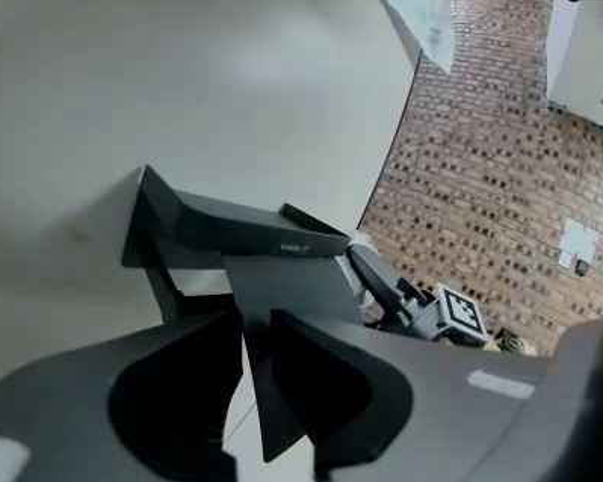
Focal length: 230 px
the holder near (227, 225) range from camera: 5.0 in
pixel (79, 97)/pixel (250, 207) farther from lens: pixel (250, 207)
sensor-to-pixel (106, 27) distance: 3.2 in
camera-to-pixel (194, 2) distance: 4.3 in
